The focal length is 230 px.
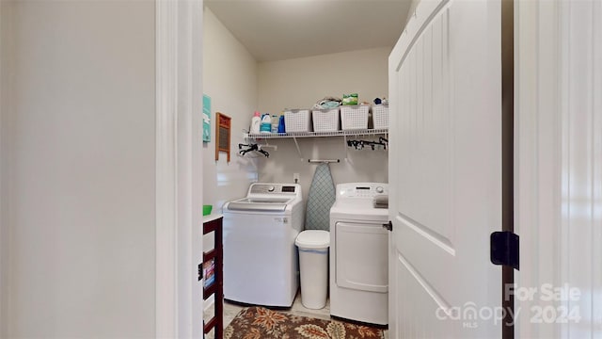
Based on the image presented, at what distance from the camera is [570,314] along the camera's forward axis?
48 cm

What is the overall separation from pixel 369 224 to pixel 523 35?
1429mm

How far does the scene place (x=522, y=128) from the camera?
542 millimetres

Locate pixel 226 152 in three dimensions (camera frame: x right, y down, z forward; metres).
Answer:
(-0.72, -0.17, 2.21)

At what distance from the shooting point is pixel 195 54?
2.23 ft

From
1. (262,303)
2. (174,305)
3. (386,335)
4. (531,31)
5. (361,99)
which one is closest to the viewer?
(531,31)

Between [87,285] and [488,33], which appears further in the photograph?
[87,285]

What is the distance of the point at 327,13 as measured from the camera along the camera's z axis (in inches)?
79.9

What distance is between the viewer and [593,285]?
1.51 feet

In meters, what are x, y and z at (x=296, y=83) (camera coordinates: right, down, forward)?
(-0.05, -1.04, 2.79)

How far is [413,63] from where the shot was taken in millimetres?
1045

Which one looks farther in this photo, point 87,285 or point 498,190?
point 87,285

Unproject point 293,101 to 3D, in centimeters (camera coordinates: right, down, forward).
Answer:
(-10, -83, 280)

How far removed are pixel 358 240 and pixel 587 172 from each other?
144 centimetres

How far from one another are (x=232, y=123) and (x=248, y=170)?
0.57 metres

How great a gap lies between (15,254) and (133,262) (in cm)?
55

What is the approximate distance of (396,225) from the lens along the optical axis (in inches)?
49.1

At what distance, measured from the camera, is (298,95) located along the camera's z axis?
2.78 m

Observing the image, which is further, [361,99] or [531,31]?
[361,99]

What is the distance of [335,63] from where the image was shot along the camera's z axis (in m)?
2.68

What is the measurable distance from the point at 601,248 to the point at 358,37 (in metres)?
2.44

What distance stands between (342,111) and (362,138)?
46 cm

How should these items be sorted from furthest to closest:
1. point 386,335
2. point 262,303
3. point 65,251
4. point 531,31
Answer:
point 262,303 > point 386,335 > point 65,251 > point 531,31
